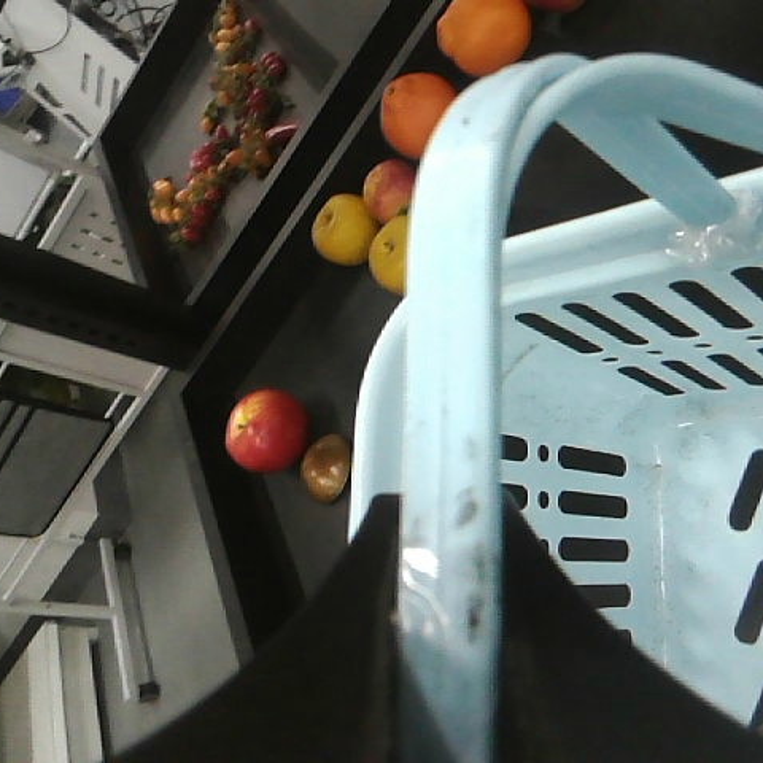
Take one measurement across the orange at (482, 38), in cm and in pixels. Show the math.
True span ~ 9.5 cm
Opposite edges: (437, 38), (530, 38)
Span in the image = 530 - 437 = 93 px
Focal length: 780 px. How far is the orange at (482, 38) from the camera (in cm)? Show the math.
Distance = focal length * true span / span in the image = 780 * 9.5 / 93 = 79.7 cm
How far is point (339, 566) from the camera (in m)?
0.092
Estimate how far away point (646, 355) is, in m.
0.271
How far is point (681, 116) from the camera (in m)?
0.135
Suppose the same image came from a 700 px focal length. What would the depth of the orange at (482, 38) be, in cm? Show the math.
Distance = focal length * true span / span in the image = 700 * 9.5 / 93 = 71.5 cm
